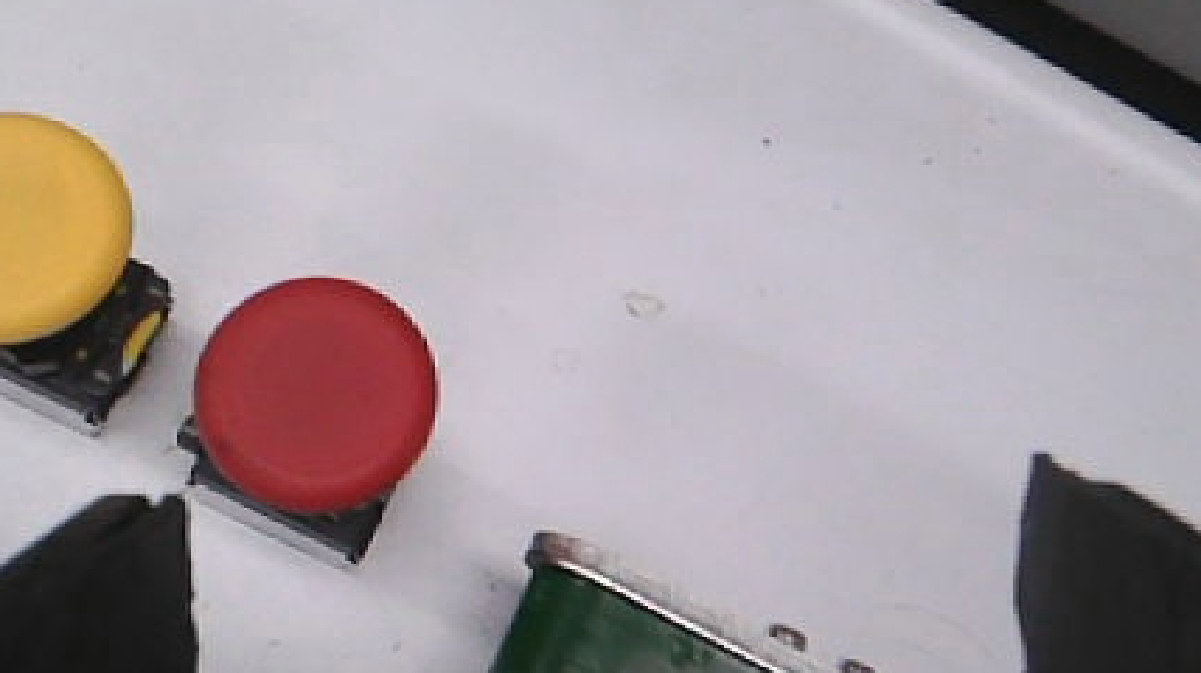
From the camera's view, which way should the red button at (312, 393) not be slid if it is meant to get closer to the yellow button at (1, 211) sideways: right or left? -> right
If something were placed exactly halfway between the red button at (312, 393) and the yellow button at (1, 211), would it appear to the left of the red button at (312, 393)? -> yes
